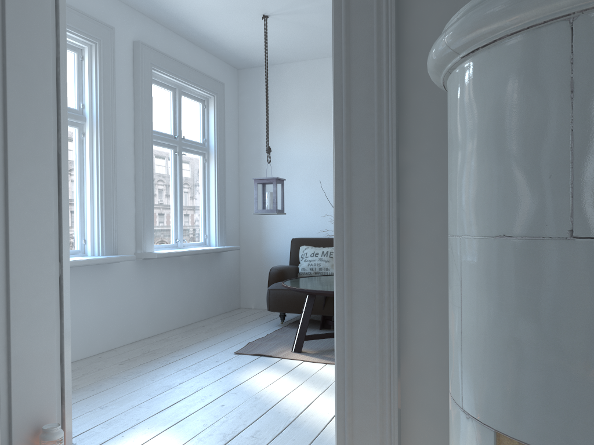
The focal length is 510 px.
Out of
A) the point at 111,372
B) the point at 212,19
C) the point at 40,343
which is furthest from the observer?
the point at 212,19

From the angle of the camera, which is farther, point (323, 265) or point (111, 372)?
point (323, 265)

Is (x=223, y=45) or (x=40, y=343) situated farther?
(x=223, y=45)

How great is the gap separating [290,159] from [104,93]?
2366 mm

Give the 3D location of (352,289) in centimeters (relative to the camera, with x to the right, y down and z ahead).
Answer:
(15, 16, 141)

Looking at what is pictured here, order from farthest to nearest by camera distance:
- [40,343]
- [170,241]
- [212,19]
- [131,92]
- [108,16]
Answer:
[170,241]
[212,19]
[131,92]
[108,16]
[40,343]

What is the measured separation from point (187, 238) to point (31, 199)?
3168 mm

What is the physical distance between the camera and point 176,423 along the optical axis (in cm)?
254

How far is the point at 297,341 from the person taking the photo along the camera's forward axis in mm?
3920

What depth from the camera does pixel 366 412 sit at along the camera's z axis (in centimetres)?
140

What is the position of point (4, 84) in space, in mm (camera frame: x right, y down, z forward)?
(-1100, -557, 1938)

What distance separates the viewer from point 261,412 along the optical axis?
267 centimetres

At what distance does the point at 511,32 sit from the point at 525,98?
0.34 ft

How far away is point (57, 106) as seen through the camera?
219 centimetres

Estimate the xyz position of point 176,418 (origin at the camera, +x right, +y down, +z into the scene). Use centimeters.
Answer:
(-61, 94, 260)

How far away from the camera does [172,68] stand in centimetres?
474

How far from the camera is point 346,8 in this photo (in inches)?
55.1

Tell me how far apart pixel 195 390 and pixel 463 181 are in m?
2.52

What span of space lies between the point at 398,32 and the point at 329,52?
432 centimetres

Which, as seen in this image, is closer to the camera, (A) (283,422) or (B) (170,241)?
(A) (283,422)

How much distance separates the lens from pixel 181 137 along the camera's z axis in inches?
198

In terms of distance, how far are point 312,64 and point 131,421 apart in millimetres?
4335

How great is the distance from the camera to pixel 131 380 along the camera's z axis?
3.23m
